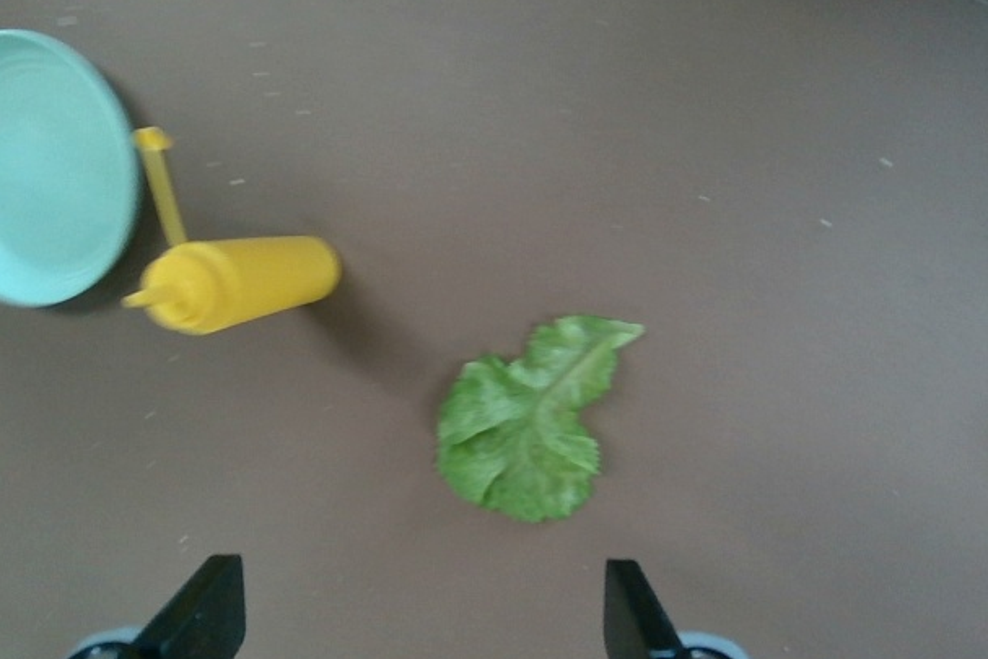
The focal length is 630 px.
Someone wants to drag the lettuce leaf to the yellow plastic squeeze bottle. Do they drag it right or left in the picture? left
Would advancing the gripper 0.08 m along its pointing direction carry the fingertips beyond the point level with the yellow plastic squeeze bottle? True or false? false
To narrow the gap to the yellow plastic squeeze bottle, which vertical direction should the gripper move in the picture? up
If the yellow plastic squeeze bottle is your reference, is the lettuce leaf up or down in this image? down
